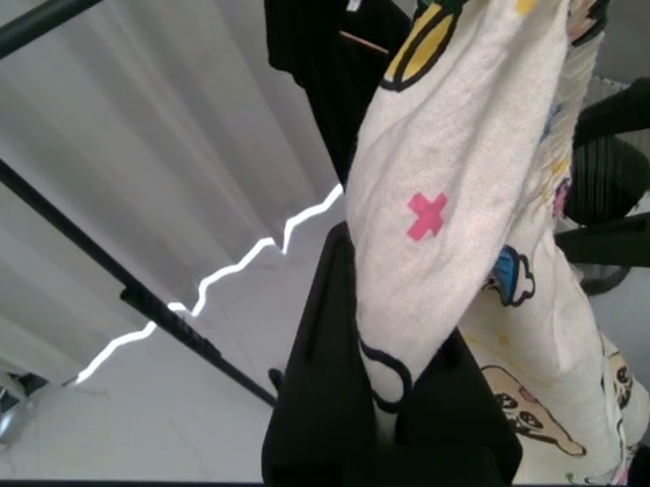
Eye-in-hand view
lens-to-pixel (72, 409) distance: 1.58 meters
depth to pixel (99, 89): 1.20 meters
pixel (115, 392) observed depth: 1.57 meters
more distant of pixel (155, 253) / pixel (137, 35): Pixel (155, 253)
